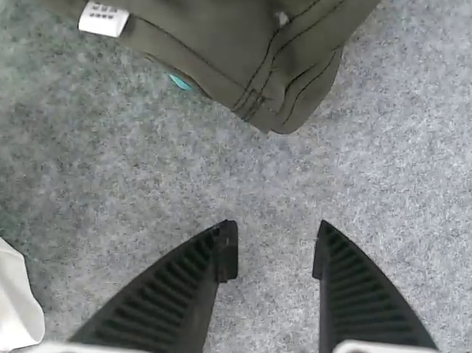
How wide should I open the fingers to get around the small white tag (cm)? Just the number. 1.1
Length of the small white tag (longest side) (cm)? Just the number. 1.6
i need the depth for the small white tag
Give it in cm. Just the number. 13.8
